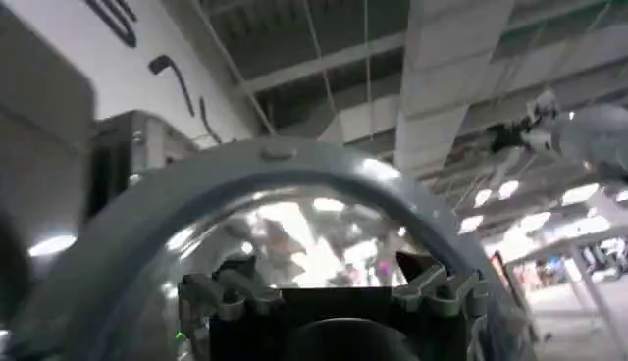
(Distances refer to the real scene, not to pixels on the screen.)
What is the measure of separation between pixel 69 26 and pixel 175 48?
52.09 inches

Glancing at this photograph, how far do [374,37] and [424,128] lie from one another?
2.047 metres

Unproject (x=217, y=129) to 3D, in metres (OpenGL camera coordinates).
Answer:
(-1.050, 0.589, -3.485)

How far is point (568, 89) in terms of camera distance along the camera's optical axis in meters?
6.272

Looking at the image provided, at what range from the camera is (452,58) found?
4145 mm

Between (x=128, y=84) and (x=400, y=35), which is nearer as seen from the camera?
(x=128, y=84)

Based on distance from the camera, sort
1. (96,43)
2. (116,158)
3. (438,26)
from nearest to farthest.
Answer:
1. (116,158)
2. (96,43)
3. (438,26)

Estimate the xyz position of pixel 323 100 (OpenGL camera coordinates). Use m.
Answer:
(0.150, 1.496, -5.765)

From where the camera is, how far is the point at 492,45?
4049 mm

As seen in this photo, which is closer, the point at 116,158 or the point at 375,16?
the point at 116,158

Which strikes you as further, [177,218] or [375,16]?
[375,16]

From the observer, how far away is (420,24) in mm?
3547

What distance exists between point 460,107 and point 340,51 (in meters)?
2.286

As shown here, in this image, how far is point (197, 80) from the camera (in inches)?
127.91

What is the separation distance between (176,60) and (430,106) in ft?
12.471

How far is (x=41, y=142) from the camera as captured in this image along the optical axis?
1.115 feet

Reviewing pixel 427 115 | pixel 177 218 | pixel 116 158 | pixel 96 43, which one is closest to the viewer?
pixel 177 218

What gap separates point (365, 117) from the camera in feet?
19.327

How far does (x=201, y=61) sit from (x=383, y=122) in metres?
3.649

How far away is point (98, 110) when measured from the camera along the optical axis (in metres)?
1.691

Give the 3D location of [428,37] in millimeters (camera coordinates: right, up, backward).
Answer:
(1315, 1704, -3736)

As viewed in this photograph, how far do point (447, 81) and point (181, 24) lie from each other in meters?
3.520

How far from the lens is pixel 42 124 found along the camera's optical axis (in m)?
0.347
